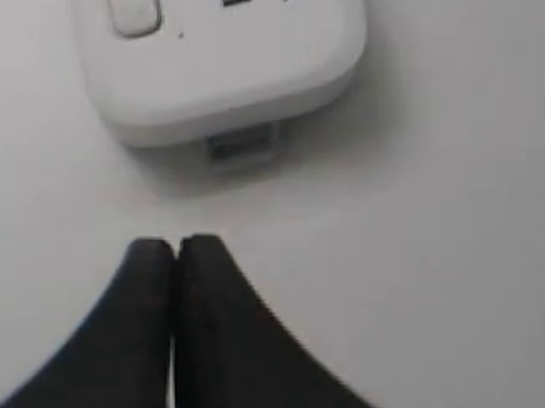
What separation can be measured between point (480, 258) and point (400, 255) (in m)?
0.02

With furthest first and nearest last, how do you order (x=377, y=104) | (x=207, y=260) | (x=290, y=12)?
(x=377, y=104), (x=290, y=12), (x=207, y=260)

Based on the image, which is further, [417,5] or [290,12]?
[417,5]

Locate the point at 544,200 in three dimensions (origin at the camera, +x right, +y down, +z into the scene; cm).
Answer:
(6.9, -0.2, 22.2)

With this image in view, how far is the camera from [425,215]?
0.22 metres

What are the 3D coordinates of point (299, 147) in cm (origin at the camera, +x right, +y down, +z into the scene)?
(0.7, -1.5, 22.2)

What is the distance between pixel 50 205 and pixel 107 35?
0.05m

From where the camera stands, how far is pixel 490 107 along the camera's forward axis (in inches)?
8.87

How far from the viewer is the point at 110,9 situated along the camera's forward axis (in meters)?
0.20

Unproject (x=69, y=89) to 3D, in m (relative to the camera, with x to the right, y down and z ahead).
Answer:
(-0.056, -0.032, 0.221)

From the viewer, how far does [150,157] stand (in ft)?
0.72

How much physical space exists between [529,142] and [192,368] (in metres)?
0.15

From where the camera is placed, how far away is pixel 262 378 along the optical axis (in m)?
0.08

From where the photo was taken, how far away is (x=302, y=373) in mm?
83

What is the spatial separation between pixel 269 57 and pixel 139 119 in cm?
3.5

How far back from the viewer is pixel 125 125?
0.639 feet

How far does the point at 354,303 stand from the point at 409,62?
6.6cm

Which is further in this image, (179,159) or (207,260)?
(179,159)

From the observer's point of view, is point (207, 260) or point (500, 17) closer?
point (207, 260)

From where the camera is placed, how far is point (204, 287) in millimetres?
100

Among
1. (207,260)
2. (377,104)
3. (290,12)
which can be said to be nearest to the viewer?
(207,260)

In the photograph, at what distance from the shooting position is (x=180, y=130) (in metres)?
0.20

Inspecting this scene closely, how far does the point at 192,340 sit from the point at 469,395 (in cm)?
13.5
